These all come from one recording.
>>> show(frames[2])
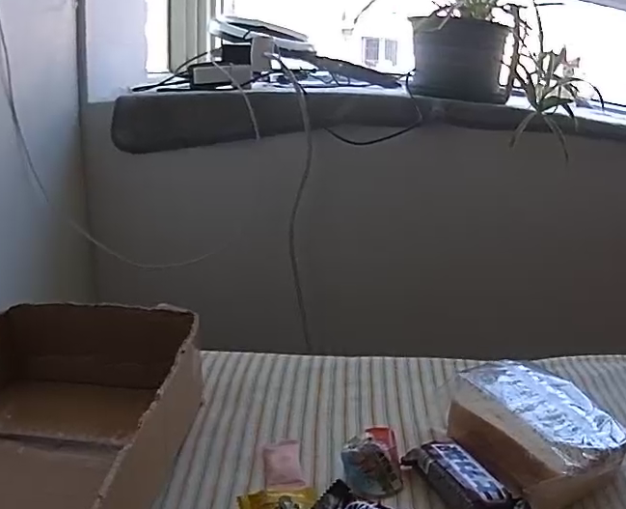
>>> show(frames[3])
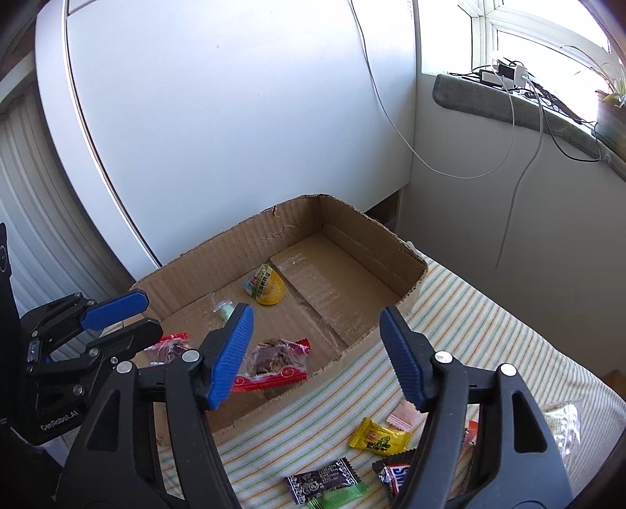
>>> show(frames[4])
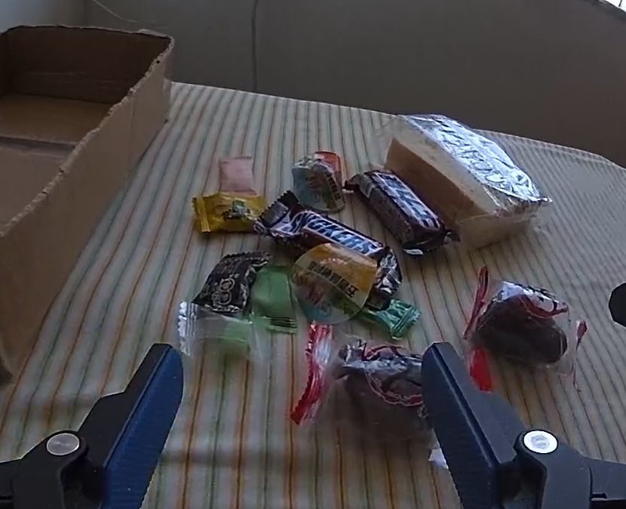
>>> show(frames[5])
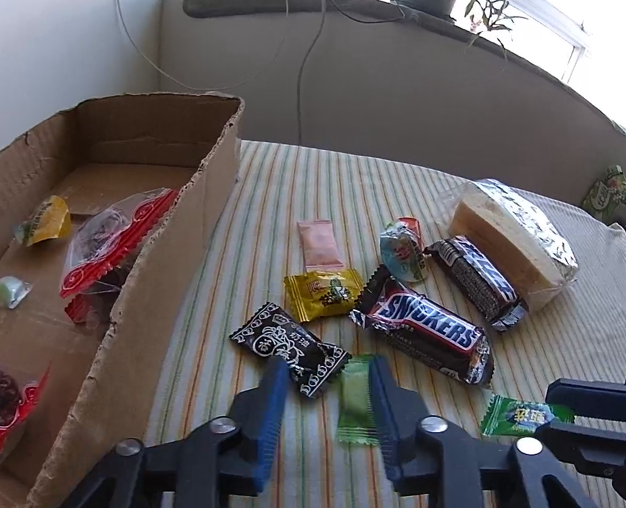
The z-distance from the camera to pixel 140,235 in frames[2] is 80cm.
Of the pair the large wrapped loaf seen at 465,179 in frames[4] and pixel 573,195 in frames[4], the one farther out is pixel 573,195 in frames[4].
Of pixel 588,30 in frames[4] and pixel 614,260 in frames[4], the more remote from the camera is pixel 588,30 in frames[4].
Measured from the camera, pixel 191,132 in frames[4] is 33cm away.
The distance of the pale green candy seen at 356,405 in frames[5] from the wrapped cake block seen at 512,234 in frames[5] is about 16cm.
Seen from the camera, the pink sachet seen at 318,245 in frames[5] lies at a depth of 19cm.
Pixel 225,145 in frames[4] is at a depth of 32cm.
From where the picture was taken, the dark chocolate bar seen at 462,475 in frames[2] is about 30cm away.
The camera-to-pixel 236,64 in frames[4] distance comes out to 70cm.
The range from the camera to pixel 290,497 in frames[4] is 15cm.
